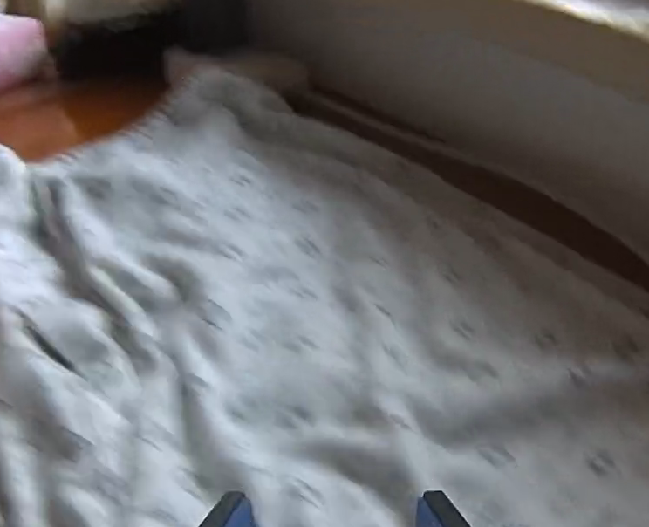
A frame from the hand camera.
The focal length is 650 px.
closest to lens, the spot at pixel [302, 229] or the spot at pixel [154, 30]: The spot at pixel [302, 229]
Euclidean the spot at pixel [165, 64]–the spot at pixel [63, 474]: 39.7 cm
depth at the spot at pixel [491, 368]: 19.7 cm
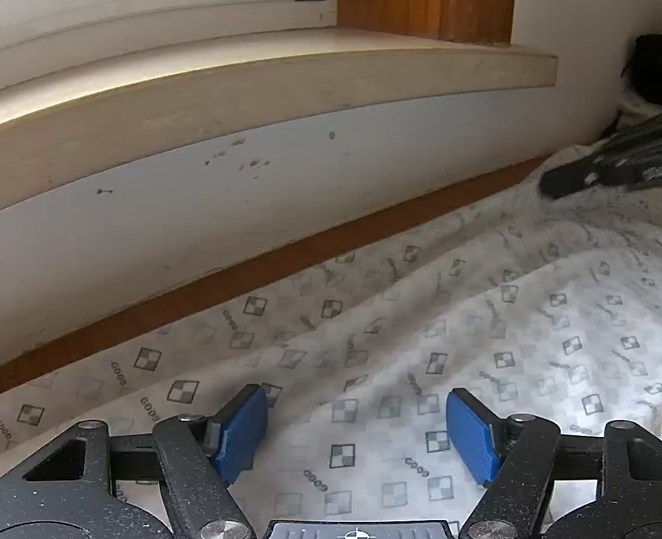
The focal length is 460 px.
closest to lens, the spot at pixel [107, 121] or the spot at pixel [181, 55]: The spot at pixel [107, 121]
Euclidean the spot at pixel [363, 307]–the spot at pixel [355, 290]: 1.5 cm
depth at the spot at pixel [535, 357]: 17.1 cm
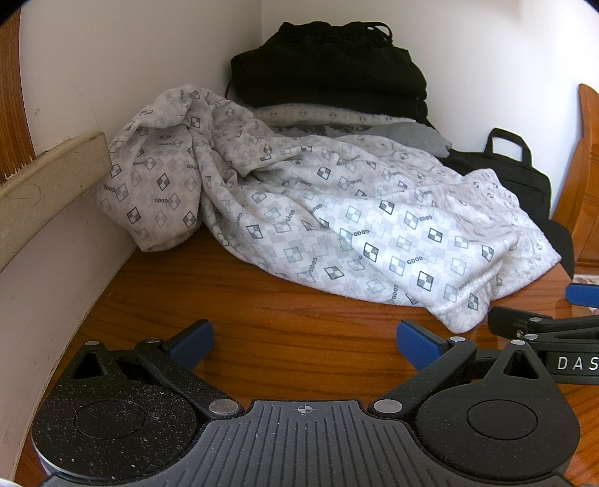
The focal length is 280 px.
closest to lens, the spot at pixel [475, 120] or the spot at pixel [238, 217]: The spot at pixel [238, 217]
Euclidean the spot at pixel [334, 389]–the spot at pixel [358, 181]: 16.1 cm
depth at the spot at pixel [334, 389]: 12.3 cm
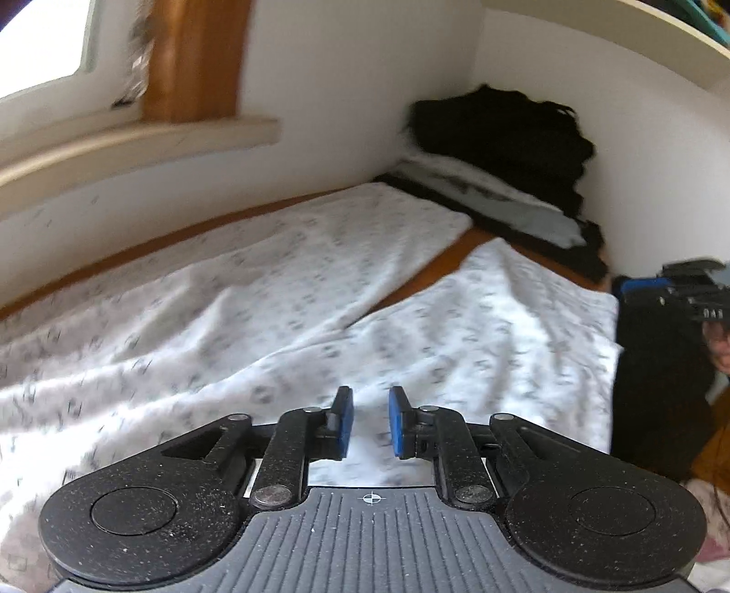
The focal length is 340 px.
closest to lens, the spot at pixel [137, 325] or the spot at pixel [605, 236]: The spot at pixel [137, 325]
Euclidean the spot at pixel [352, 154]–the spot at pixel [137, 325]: 38.3 cm
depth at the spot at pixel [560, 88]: 50.8 cm
